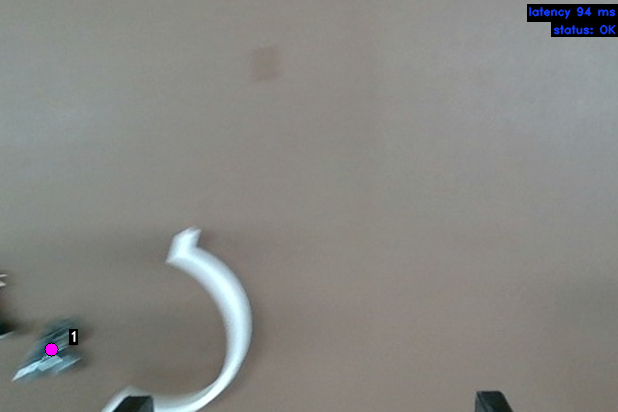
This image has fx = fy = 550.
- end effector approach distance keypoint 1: 13 inches
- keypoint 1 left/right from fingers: Left: 10 inches
